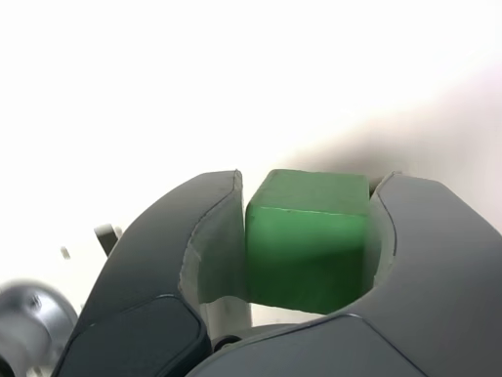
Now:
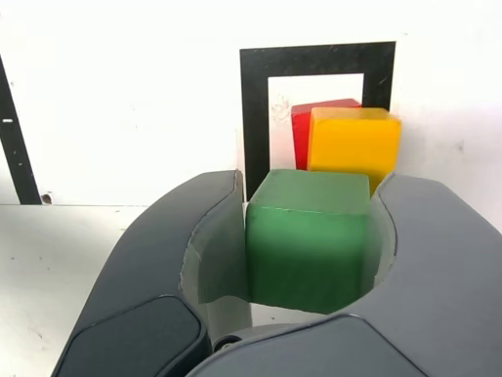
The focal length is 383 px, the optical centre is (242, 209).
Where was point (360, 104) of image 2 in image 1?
hidden
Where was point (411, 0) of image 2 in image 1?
[405, 144]
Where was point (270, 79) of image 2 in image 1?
hidden
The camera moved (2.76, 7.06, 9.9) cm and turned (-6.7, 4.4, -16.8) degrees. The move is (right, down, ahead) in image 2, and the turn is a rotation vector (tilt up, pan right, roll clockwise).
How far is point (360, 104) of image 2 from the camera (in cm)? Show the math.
In image 1: hidden, so can't triangulate
Depth by eye: about 24.9 cm
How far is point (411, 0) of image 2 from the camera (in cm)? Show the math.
In image 1: (405, 144)
Lens distortion: small
Corrected for the turn = (405, 144) rotated by (6.7, -4.4, 16.8) degrees = (392, 146)
Disparity in y = 146 - 0 = 146 px
Pixels from centre = 146 - 209 = -63 px
Depth = (focal length * move down - pixels from centre * move ahead) / disparity = (383 * 7.06 - (-63) * 9.9) / 146 = (2703.98 - (-623.7)) / 146 = 3327.68 / 146 = 22.8 cm
